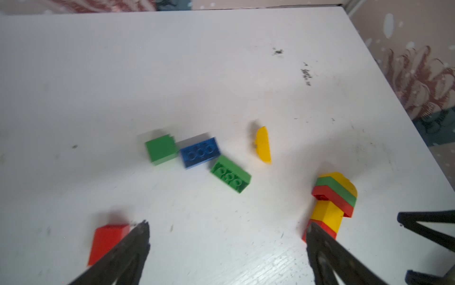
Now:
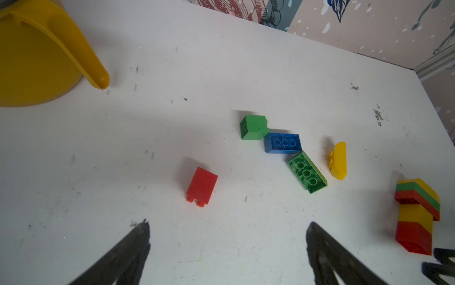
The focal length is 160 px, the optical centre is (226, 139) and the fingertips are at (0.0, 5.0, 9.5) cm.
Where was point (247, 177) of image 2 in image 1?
[169, 204]
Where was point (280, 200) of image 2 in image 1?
[209, 212]
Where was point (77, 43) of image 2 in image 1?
out of view
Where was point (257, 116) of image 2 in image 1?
[159, 138]
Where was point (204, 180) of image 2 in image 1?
[106, 240]
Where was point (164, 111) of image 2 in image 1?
[48, 172]
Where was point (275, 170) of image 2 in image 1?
[199, 182]
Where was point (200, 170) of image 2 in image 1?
[99, 231]
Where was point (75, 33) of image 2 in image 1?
out of view
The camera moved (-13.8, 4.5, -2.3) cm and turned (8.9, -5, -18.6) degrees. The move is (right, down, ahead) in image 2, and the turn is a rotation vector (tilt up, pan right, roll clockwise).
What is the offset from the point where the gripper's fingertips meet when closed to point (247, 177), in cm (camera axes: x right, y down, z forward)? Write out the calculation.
Match in image 1: (169, 204)
Lens distortion: small
Corrected for the turn = (169, 204) rotated by (-8.9, 5, 18.6) degrees = (159, 211)
Shift in x = 159 − 247 = -88 px
Pixels from centre = 159 − 226 = -67 px
Depth = (focal length × move right − pixels from centre × move ahead) ÷ shift = (160 × (-13.8) − (-67) × (-2.3)) ÷ (-88) = (-2208 − 154.1) ÷ (-88) = -2362.1 ÷ (-88) = 26.8 cm
Right of the camera ≈ 3.5 cm
Down from the camera ≈ 6.0 cm
Offset = (right, down, depth) − fingertips = (3.5, 6.0, 26.8) − (0.0, 5.0, 9.5) = (3.5, 1.0, 17.3) cm
Between the fingers? no
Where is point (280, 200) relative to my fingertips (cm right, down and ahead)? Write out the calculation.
Match in image 1: (209, 212)
Lens distortion: small
Corrected for the turn = (209, 212) rotated by (-8.9, 5, 18.6) degrees = (194, 235)
Shift in x = 194 − 280 = -86 px
Pixels from centre = 194 − 226 = -32 px
Depth = (focal length × move right − pixels from centre × move ahead) ÷ shift = (160 × (-13.8) − (-32) × (-2.3)) ÷ (-86) = (-2208 − 73.6) ÷ (-86) = -2281.6 ÷ (-86) = 26.5 cm
Right of the camera ≈ 8.9 cm
Down from the camera ≈ 9.4 cm
Offset = (right, down, depth) − fingertips = (8.9, 9.4, 26.5) − (0.0, 5.0, 9.5) = (8.9, 4.4, 17.0) cm
Between the fingers? no
